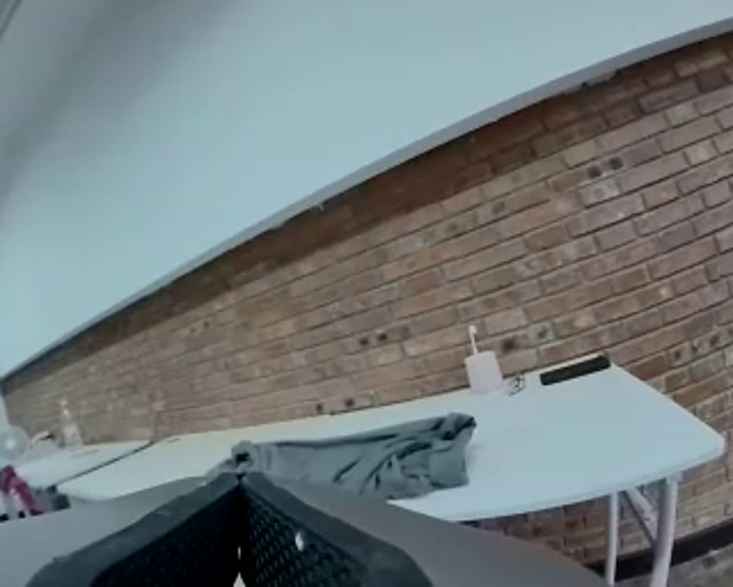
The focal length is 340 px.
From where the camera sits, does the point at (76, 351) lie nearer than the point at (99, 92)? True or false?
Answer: False.
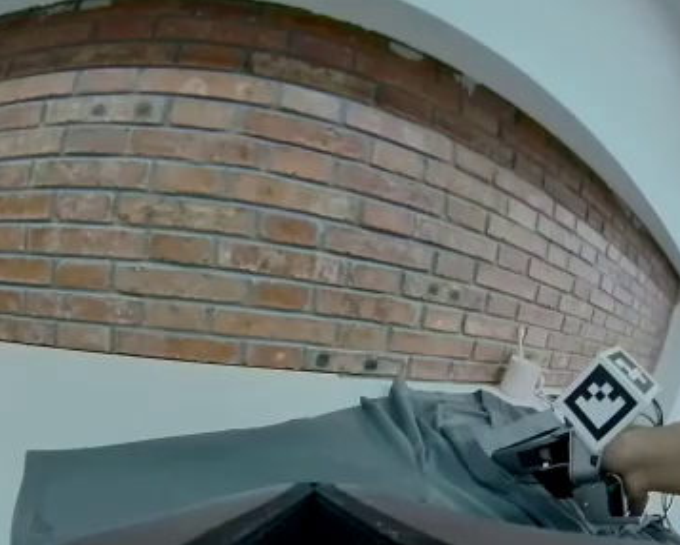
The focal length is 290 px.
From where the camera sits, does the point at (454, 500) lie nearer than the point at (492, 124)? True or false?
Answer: True.
